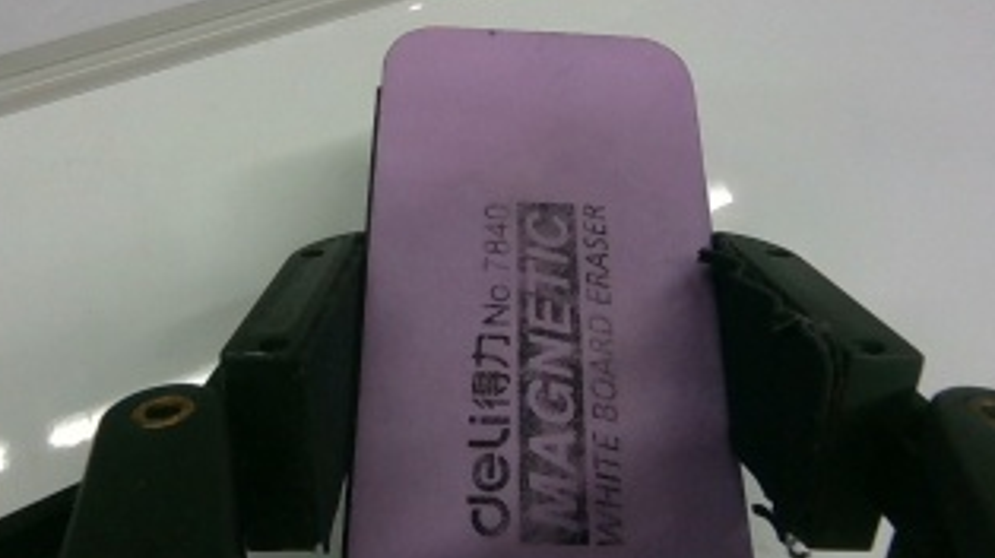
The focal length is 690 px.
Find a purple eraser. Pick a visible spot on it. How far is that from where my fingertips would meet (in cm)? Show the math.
Where the fingertips would meet: pixel (530, 309), depth ≈ 11.4 cm
Purple eraser: pixel (549, 524), depth ≈ 7.9 cm
Ahead = object depth - fingertip depth = 7.9 - 11.4 = -3.5 cm
Right of the fingertips ≈ -0.1 cm
Down from the fingertips ≈ 2.2 cm
Total distance = sqrt(ahead^2 + right^2 + down^2) = sqrt((-3.5)^2 + (-0.1)^2 + 2.2^2) = 4.1 cm
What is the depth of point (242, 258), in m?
0.150
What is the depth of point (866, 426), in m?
0.066
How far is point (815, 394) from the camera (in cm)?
6.7
